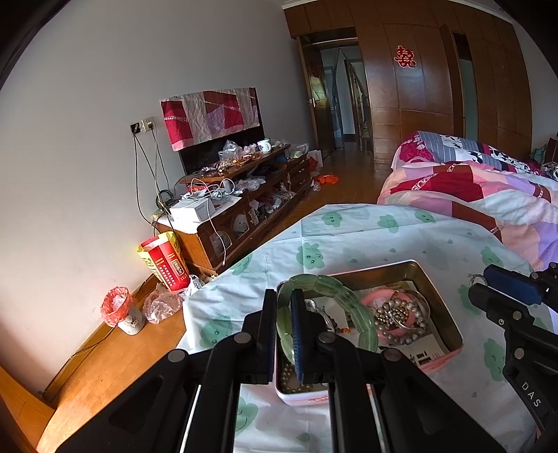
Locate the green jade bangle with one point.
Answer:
[337,296]

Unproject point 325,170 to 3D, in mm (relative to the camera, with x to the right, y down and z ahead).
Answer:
(603, -935, 2751)

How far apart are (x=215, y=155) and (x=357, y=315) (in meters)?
1.57

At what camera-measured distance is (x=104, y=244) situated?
96.6cm

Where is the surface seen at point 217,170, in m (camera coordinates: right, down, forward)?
(-0.412, -0.450, 1.302)

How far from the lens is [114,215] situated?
1.00m

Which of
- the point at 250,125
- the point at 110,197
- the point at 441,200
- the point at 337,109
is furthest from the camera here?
the point at 337,109

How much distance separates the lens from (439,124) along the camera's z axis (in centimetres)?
194.1

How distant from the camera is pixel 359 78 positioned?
320.7 cm

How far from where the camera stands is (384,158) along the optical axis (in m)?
2.70

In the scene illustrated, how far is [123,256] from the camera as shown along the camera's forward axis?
1090mm

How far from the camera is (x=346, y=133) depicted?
14.693 feet

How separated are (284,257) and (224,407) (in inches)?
13.21

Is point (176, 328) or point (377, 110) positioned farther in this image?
point (377, 110)

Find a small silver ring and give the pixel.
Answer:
(476,279)

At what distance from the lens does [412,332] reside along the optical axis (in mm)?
203

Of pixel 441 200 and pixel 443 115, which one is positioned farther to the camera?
pixel 443 115

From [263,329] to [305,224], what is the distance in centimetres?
37.4

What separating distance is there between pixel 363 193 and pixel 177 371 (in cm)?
222.0
